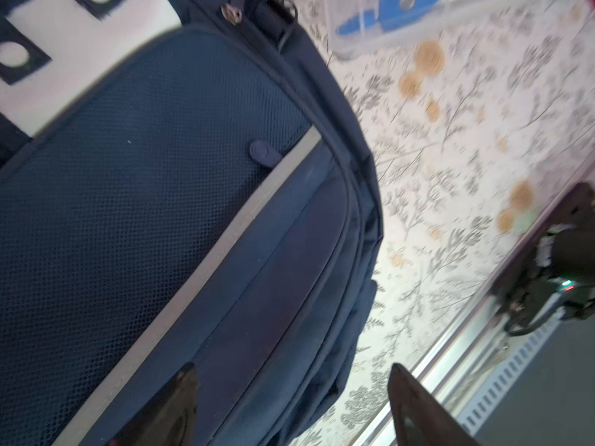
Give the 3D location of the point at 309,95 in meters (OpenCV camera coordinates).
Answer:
(0.009, -0.085, 0.181)

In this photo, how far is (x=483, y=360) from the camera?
314 millimetres

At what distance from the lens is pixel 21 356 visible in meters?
0.113

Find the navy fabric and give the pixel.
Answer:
(141, 212)

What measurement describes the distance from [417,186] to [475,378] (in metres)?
0.242

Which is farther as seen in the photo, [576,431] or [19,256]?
[576,431]

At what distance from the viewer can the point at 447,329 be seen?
0.998ft

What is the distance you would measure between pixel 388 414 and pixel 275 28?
1.245 feet

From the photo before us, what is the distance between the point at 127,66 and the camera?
5.48 inches

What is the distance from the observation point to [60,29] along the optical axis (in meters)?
0.144

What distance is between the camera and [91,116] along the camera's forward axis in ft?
0.431

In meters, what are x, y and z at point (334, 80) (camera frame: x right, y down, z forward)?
(0.028, -0.100, 0.194)

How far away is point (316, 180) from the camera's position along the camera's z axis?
0.513 feet

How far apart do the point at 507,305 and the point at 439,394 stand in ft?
0.449

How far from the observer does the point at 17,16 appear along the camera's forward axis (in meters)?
0.142

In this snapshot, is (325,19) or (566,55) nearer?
(325,19)

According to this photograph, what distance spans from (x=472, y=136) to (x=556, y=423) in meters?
0.387

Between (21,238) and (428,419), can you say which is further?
(21,238)
